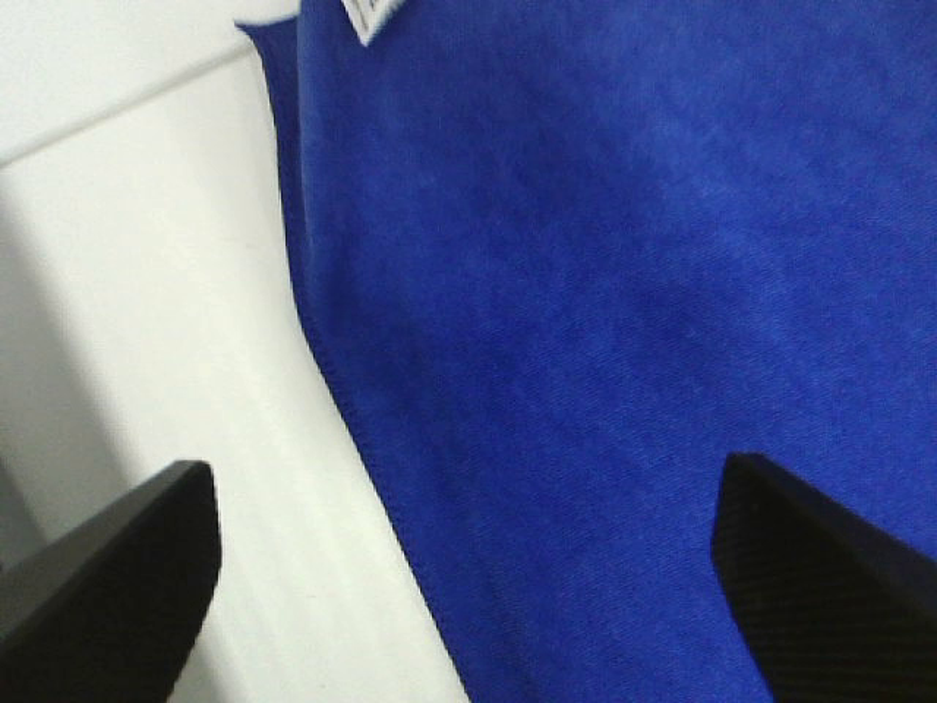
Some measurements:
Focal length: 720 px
gripper has to go left to reach the blue towel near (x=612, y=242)? Write 1 for yes and 0 for no.

0

Compute the distance along the gripper's forward axis from the finger tips to the blue towel. [inches] Roughly is fine. Number only.

6

